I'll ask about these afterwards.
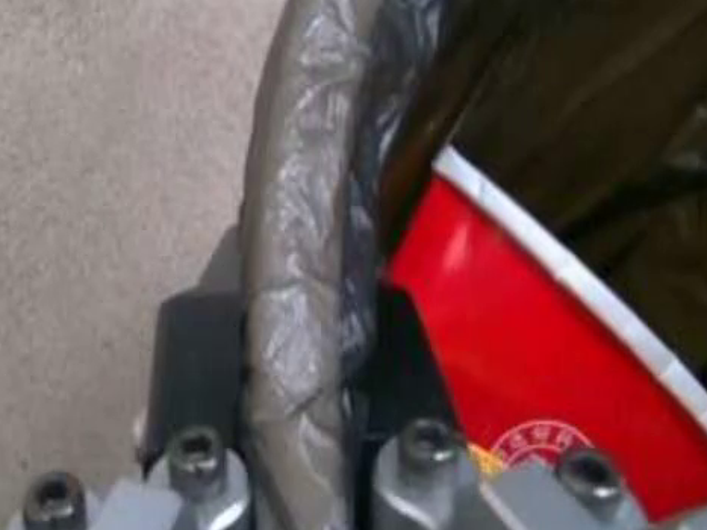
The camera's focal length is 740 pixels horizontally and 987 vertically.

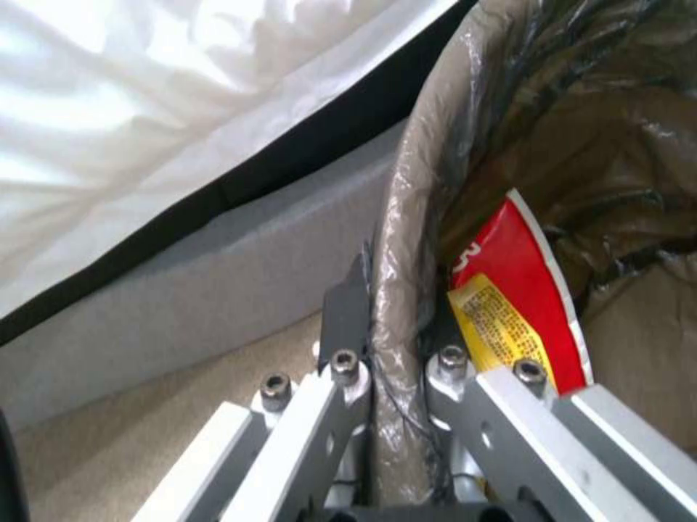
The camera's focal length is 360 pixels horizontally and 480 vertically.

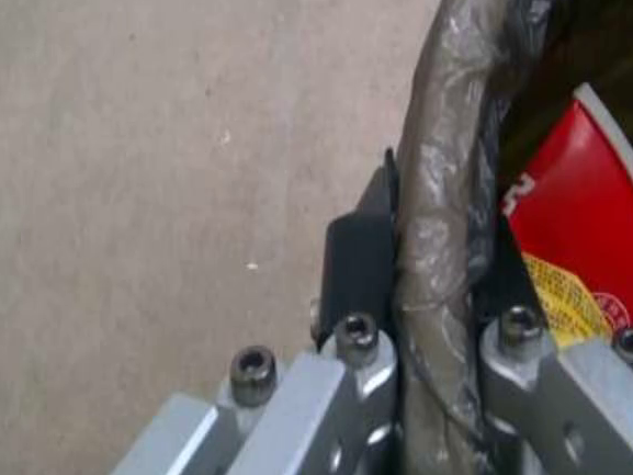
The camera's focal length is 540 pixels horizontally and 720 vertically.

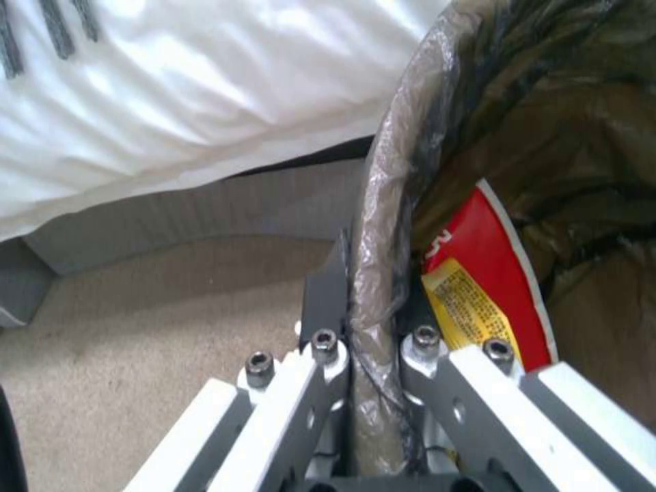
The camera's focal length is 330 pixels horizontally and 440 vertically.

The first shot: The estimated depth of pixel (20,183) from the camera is 428 mm.
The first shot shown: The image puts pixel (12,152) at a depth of 431 mm.
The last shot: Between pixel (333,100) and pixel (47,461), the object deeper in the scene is pixel (47,461).
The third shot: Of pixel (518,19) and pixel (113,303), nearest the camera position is pixel (518,19).
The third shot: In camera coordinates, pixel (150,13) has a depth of 976 mm.
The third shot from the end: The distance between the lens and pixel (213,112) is 329 mm.
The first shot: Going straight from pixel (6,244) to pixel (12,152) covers 46 mm.
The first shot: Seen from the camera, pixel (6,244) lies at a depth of 417 mm.
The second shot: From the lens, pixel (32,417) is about 532 mm away.
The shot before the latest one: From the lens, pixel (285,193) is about 714 mm away.
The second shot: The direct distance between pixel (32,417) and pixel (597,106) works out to 740 mm.
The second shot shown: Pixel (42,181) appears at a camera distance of 291 mm.
